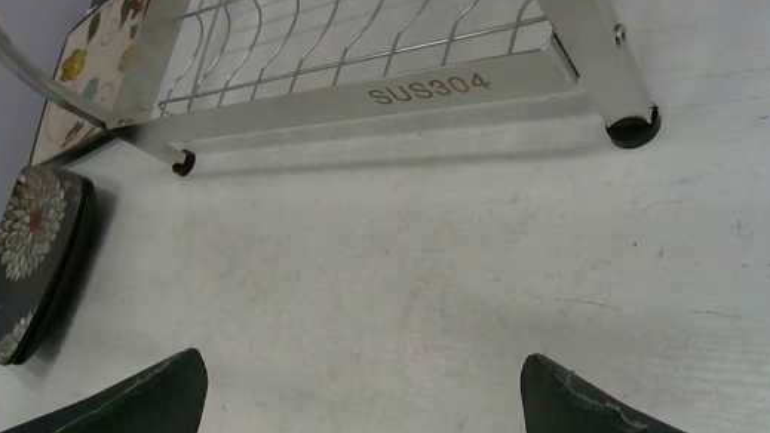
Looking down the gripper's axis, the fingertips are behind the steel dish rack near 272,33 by 39.5 cm.
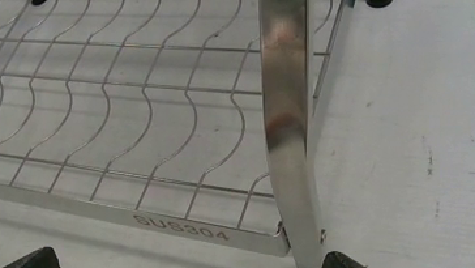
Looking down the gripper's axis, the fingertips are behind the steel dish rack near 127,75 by 32.3 cm.
